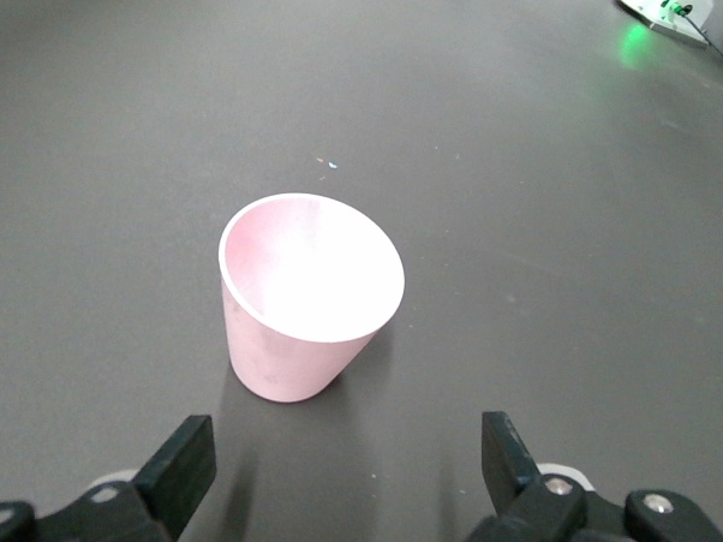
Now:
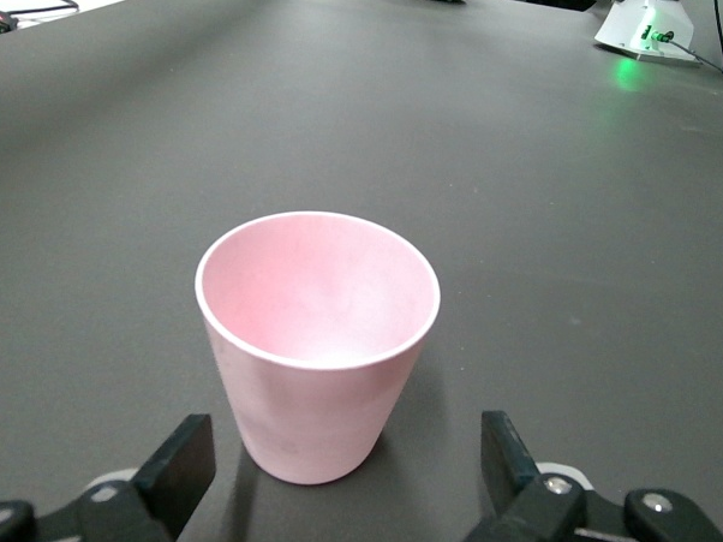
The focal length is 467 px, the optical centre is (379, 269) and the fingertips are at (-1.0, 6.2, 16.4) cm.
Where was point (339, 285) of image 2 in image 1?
[326, 259]
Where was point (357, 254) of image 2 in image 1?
[343, 236]
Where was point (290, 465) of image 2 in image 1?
[267, 388]
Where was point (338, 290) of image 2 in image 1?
[324, 263]
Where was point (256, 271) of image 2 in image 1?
[262, 240]
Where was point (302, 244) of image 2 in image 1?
[300, 220]
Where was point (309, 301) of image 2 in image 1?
[299, 263]
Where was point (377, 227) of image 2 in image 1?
[364, 218]
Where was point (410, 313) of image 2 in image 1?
[380, 297]
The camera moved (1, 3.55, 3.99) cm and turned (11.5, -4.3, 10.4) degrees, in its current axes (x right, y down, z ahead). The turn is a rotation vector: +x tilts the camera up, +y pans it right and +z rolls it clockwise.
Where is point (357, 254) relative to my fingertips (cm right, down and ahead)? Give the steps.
Same point in image 1: (343, 236)
Lens distortion: small
Corrected for the turn = (343, 236) rotated by (-11.5, 4.3, -10.4) degrees = (381, 334)
Parallax in y = 334 - 254 = 80 px
Pixels from centre = 334 - 269 = 65 px
Depth = (focal length * move down - pixels from centre * move ahead) / parallax = (467 * 3.55 - 65 * 3.99) / 80 = (1657.85 - 259.35) / 80 = 1398.5 / 80 = 17.5 cm
Right of the camera = (x - centre x) * depth / focal length = (357 - 379) * 17.5 / 467 = -0.8 cm
Down from the camera = (y - centre y) * depth / focal length = (254 - 269) * 17.5 / 467 = -0.6 cm
From the fingertips = (right, down, depth) - fingertips = (-0.8, -0.6, 17.5) - (-1.0, 6.2, 16.4) = (0.2, -6.8, 1.1) cm
Between the fingers? no
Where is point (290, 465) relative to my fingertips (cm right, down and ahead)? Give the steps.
Same point in image 1: (267, 388)
Lens distortion: small
Corrected for the turn = (267, 388) rotated by (-11.5, 4.3, -10.4) degrees = (330, 509)
Parallax in y = 509 - 465 = 44 px
Pixels from centre = 509 - 269 = 240 px
Depth = (focal length * move down - pixels from centre * move ahead) / parallax = (467 * 3.55 - 240 * 3.99) / 44 = (1657.85 - 957.6) / 44 = 700.25 / 44 = 15.9 cm
Right of the camera = (x - centre x) * depth / focal length = (290 - 379) * 15.9 / 467 = -3.0 cm
Down from the camera = (y - centre y) * depth / focal length = (465 - 269) * 15.9 / 467 = 6.7 cm
From the fingertips = (right, down, depth) - fingertips = (-3.0, 6.7, 15.9) - (-1.0, 6.2, 16.4) = (-2.0, 0.5, -0.5) cm
Between the fingers? maybe
